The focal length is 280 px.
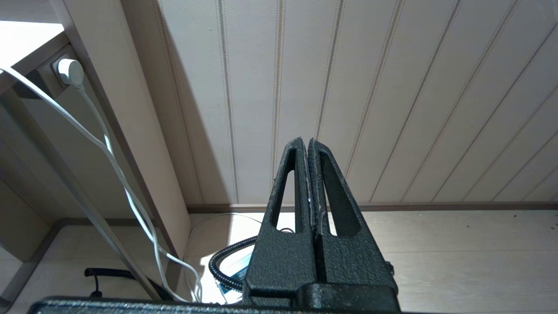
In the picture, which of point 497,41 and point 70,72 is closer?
point 70,72

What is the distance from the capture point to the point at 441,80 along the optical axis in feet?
2.040

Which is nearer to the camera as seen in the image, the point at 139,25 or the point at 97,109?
the point at 97,109

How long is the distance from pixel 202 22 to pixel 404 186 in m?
0.737

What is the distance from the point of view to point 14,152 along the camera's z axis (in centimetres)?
75.9

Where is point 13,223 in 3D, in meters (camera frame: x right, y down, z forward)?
(-0.798, 0.195, 0.827)

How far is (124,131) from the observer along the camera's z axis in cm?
51.3

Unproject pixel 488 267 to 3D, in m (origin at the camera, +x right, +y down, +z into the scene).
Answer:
(0.653, 0.345, 0.869)

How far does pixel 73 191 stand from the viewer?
1.251 ft

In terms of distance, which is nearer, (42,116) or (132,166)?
(132,166)

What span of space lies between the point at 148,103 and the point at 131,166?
17.7 centimetres

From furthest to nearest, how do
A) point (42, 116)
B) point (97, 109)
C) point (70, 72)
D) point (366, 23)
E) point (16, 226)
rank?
point (16, 226)
point (42, 116)
point (366, 23)
point (97, 109)
point (70, 72)

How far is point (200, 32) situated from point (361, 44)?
1.090 feet

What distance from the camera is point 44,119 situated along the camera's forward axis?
2.188 ft

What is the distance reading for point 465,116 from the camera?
2.256 feet

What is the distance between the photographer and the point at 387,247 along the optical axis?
3.000 feet

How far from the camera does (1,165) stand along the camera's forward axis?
30.45 inches

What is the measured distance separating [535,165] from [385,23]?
2.158 ft

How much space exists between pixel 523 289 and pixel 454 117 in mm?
594

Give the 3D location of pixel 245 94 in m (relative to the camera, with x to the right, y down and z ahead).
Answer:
(-0.086, -0.153, 0.681)

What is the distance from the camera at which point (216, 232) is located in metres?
0.957

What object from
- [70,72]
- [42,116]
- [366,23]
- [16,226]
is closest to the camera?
[70,72]

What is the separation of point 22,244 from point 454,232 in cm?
138.6
